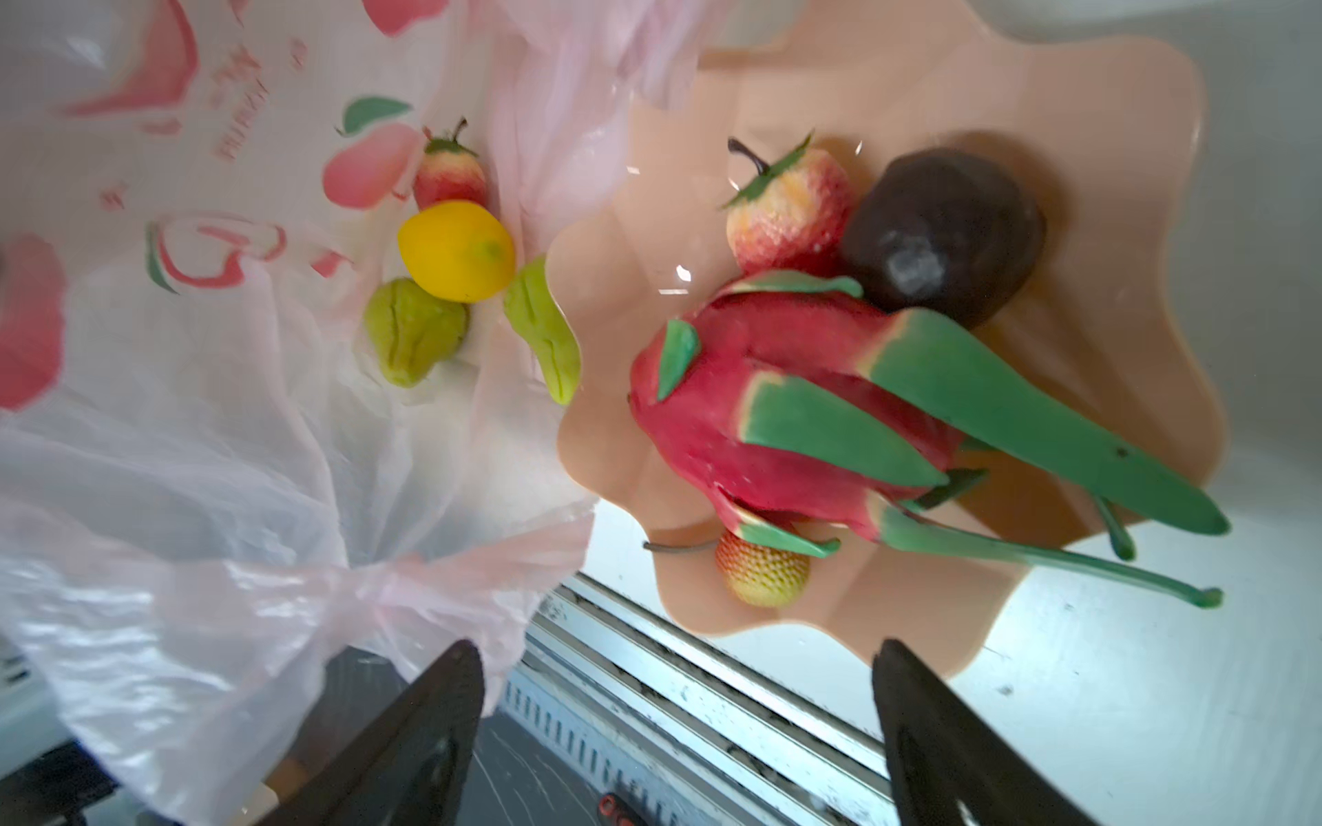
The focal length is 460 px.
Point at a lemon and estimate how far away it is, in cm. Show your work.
Location: (456, 248)
Edges: (413, 278), (503, 227)
Size in pixels = √((503 − 413)² + (278 − 227)²) = 103 px
Real size ≈ 6.9 cm
Depth = focal length × real size ÷ size in pixels = 460 × 6.9 ÷ 103 = 30.8 cm
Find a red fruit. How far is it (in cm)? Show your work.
Location: (764, 575)
Edges: (716, 561), (803, 588)
Size in pixels = √((803 − 716)² + (588 − 561)²) = 91 px
Real size ≈ 3.5 cm
Depth = focal length × real size ÷ size in pixels = 460 × 3.5 ÷ 91 = 17.7 cm
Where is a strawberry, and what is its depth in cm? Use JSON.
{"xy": [452, 179], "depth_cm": 33.0}
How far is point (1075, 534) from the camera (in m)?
0.145
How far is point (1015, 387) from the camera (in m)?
0.136
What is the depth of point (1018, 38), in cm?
18.5
